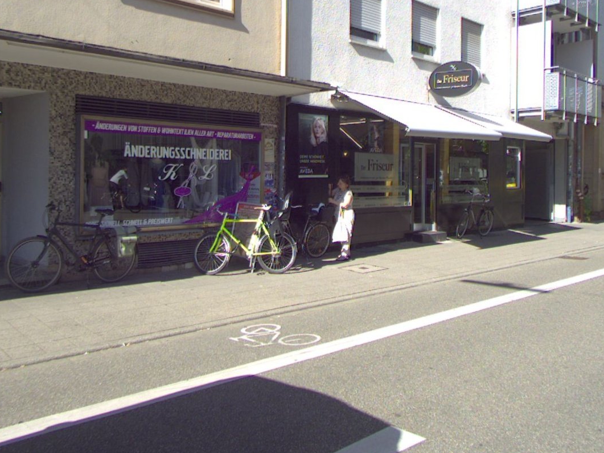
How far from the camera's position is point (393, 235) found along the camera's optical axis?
13.1 m

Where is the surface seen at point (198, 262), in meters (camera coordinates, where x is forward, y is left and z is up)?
(9.14, 1.69, -0.55)

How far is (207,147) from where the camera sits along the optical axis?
10.9 meters

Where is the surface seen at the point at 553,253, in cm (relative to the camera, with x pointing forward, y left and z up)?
(1263, -528, -52)

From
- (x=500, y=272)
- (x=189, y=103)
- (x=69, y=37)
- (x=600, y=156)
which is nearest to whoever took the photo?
(x=69, y=37)

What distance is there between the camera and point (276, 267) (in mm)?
9055

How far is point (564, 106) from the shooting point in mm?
16035

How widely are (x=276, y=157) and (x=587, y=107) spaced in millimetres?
11307

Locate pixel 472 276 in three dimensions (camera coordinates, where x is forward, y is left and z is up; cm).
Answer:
(964, -275, -77)

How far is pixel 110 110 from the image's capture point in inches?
312

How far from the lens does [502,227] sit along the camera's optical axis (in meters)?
16.6

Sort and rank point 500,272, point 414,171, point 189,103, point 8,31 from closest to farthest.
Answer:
point 8,31, point 189,103, point 500,272, point 414,171

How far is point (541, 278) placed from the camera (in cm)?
949

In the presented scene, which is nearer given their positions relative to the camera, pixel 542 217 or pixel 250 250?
pixel 250 250

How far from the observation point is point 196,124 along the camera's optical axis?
885cm

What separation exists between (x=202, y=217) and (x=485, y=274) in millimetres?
4789

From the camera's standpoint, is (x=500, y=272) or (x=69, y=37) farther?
(x=500, y=272)

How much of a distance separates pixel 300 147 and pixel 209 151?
2.05 metres

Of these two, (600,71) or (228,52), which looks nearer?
(228,52)

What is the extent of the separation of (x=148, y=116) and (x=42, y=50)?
196 centimetres

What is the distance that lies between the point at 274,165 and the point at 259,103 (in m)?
1.14

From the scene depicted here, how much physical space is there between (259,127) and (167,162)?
174 centimetres

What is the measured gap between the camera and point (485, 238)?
14509 millimetres
